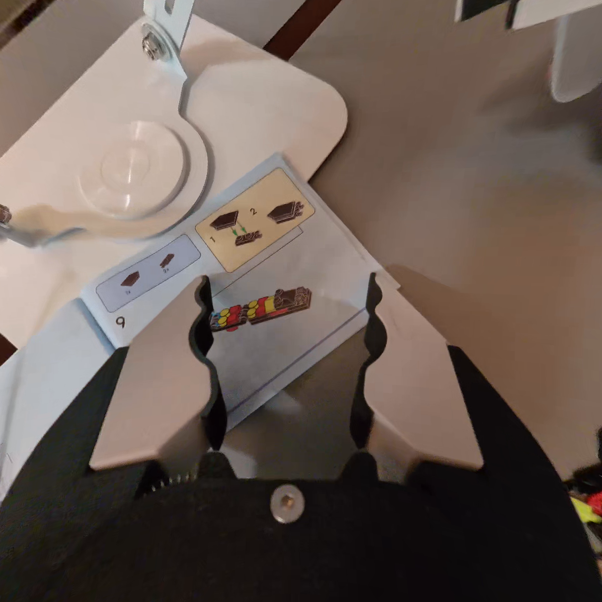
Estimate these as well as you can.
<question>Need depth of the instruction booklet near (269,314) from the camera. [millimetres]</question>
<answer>149 millimetres</answer>
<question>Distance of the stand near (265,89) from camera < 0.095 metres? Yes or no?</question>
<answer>no</answer>
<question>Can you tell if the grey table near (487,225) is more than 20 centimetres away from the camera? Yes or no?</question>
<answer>no</answer>
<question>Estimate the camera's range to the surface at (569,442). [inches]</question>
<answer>5.2 inches</answer>
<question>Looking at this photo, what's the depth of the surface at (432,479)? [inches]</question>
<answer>2.3 inches</answer>
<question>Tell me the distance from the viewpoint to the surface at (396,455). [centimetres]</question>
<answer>6.6 centimetres</answer>
